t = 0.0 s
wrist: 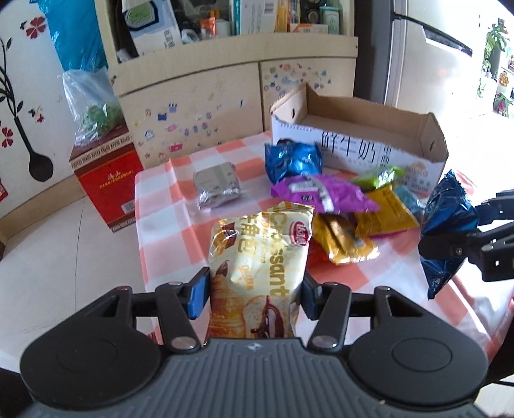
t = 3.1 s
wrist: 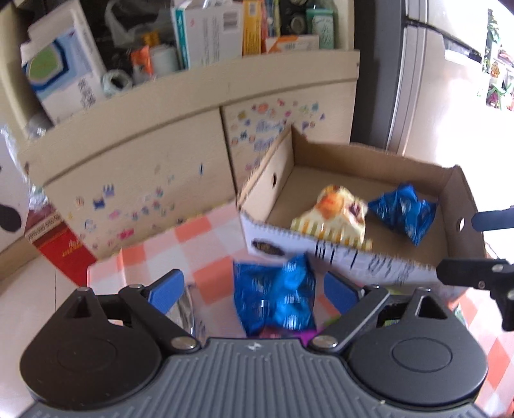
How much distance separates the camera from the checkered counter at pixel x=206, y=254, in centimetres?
Estimated at 31.3 centimetres.
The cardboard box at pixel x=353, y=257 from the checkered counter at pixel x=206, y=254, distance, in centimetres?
Looks like 18.8 centimetres.
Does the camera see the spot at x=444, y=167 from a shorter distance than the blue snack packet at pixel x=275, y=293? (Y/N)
N
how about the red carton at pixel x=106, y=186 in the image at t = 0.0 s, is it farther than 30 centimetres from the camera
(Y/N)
Y
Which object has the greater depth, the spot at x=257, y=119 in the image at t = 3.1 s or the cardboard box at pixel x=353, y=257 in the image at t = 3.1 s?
It's the spot at x=257, y=119 in the image at t = 3.1 s.
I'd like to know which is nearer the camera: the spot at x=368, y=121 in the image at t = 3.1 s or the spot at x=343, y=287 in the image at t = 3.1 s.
The spot at x=343, y=287 in the image at t = 3.1 s is nearer the lens.
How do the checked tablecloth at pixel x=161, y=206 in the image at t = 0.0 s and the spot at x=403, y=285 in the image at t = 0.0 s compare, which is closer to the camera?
The spot at x=403, y=285 in the image at t = 0.0 s is closer to the camera.
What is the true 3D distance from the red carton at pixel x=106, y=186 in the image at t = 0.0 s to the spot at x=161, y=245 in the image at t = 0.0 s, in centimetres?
It's about 44.8 centimetres.
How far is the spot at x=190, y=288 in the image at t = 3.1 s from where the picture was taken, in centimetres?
Approximately 25.8 centimetres.
